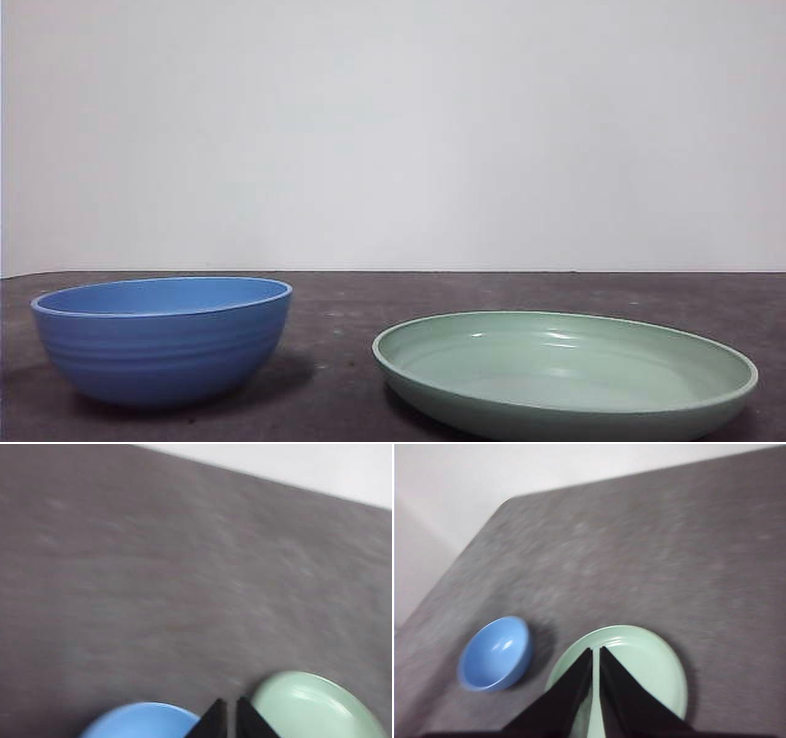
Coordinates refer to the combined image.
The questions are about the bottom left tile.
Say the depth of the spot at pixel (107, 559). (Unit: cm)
54.2
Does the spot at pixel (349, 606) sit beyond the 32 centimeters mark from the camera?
yes
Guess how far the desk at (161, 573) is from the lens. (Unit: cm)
56.7
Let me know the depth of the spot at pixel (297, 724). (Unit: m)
0.484
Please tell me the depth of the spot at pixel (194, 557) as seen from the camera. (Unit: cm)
62.0
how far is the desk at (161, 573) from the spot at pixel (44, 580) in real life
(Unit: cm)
14.9
